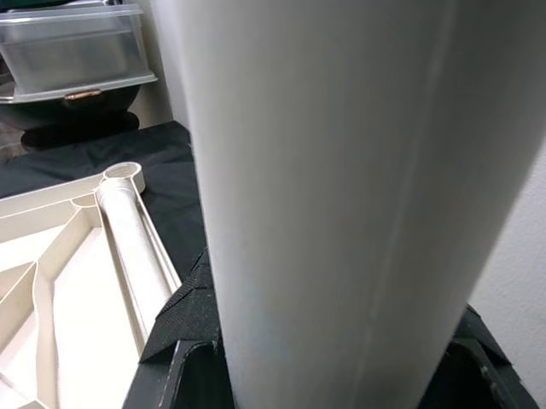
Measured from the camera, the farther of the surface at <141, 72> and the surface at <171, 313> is the surface at <141, 72>.
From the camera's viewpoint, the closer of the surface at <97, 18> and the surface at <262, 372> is the surface at <262, 372>.
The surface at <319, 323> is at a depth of 5.5 cm.
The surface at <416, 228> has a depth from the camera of 4.7 cm.
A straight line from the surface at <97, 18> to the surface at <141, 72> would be 12.5 cm long.
